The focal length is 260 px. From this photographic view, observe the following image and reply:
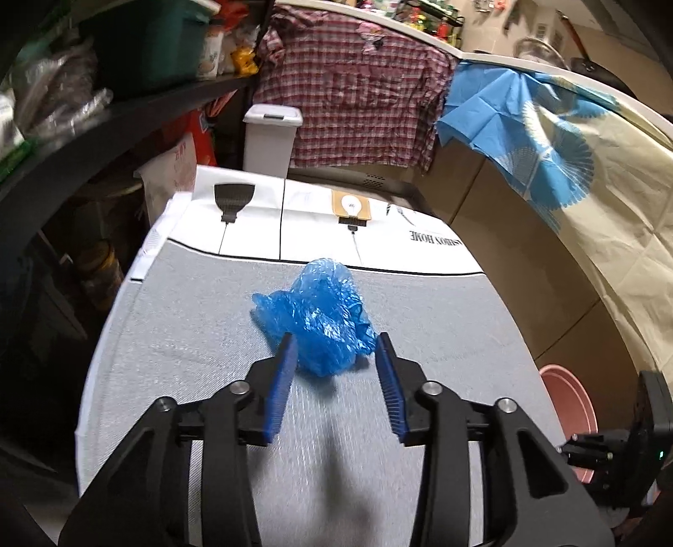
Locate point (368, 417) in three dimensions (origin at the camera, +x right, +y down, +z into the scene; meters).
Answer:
(0.024, 0.110, 0.177)

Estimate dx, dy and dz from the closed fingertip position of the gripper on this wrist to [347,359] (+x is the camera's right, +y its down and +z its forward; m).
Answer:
(0.007, 0.023, 0.039)

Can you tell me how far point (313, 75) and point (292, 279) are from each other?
912 millimetres

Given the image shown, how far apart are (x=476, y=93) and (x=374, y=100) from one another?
1.341 ft

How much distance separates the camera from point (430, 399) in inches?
2.76

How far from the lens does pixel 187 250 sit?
23.8cm

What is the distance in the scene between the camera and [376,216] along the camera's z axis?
36.1 cm

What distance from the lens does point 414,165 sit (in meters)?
1.08

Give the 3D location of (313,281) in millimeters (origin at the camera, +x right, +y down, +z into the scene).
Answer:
(-18, 6, 204)

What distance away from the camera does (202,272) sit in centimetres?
23.0

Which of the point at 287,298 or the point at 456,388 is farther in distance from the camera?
the point at 456,388

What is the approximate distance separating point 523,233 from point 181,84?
860 millimetres

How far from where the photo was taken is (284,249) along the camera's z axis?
11.33 inches

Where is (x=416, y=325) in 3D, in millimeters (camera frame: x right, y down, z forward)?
(82, 53, 258)

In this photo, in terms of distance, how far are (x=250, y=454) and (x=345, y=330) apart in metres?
0.11

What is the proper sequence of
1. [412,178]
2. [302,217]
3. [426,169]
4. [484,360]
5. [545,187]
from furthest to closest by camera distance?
[412,178]
[426,169]
[545,187]
[302,217]
[484,360]

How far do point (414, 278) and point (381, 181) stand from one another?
102.2cm

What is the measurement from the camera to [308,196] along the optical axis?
0.33 metres

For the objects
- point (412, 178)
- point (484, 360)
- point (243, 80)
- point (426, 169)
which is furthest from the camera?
point (412, 178)

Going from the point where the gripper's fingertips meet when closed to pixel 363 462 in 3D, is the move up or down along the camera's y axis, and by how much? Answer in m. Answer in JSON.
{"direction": "down", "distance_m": 0.099}

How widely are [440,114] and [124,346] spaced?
117.4 centimetres

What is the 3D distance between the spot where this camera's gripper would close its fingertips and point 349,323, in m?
0.05

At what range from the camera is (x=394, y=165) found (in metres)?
1.11

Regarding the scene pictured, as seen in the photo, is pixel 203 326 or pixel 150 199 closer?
pixel 203 326

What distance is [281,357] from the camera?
9.9cm

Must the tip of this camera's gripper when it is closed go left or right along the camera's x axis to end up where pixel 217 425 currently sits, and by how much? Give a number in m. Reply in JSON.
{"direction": "left", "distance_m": 0.033}
